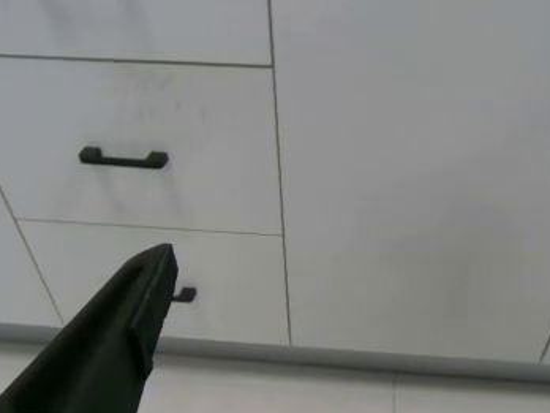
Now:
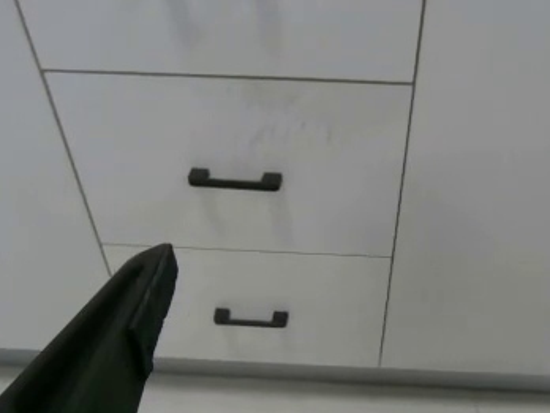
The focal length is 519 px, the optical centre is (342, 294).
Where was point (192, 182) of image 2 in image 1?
[84, 160]
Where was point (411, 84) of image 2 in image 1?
[271, 67]
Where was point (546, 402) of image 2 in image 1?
[461, 386]
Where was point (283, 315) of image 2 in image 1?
[191, 291]
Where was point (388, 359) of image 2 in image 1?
[298, 338]
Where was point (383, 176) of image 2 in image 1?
[260, 155]
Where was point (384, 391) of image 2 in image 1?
[304, 371]
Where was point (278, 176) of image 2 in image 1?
[164, 155]
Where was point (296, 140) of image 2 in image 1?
[174, 120]
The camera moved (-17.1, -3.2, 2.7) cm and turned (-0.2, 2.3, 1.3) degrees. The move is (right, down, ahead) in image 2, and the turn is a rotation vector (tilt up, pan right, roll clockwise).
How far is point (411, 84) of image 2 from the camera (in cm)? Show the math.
Match in image 1: (271, 67)
Lens distortion: small
With the camera's turn undone = (271, 67) rotated by (0.2, -2.3, -1.3) degrees = (244, 65)
Shift in x = 244 - 411 = -167 px
Pixels from centre = 244 - 342 = -98 px
Depth = (focal length × move right - pixels from centre × move ahead) / shift = (519 × (-17.1) - (-98) × 2.7) / (-167) = (-8874.9 - (-264.6)) / (-167) = -8610.3 / (-167) = 51.6 cm
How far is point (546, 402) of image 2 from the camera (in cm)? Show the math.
Match in image 1: (461, 386)
Lens distortion: small
With the camera's turn undone = (461, 386) rotated by (0.2, -2.3, -1.3) degrees = (441, 381)
Shift in x = 441 - 546 = -105 px
Pixels from centre = 441 - 342 = 99 px
Depth = (focal length × move right - pixels from centre × move ahead) / shift = (519 × (-17.1) - 99 × 2.7) / (-105) = (-8874.9 - 267.3) / (-105) = -9142.2 / (-105) = 87.1 cm
